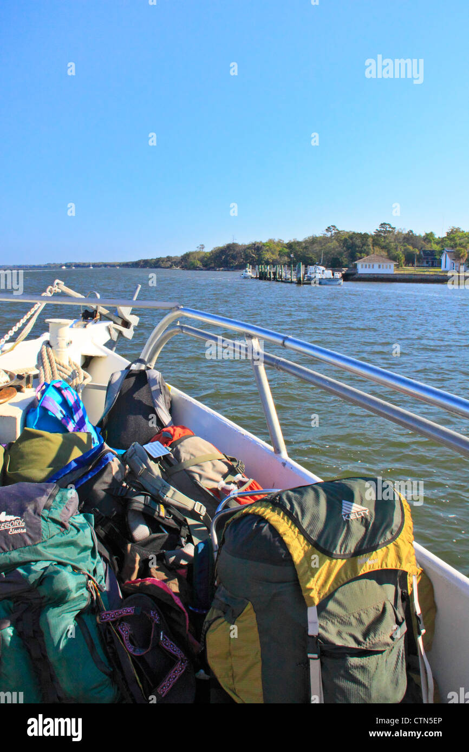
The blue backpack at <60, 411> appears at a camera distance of 2.37 m.
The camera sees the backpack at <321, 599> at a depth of 1.14 m.
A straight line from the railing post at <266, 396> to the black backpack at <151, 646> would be 0.86 m long.
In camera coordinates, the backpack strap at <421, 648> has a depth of 1.21 m.
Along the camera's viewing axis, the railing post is 1.85 m out.
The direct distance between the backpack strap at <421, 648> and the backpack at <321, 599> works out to 0.27 m.
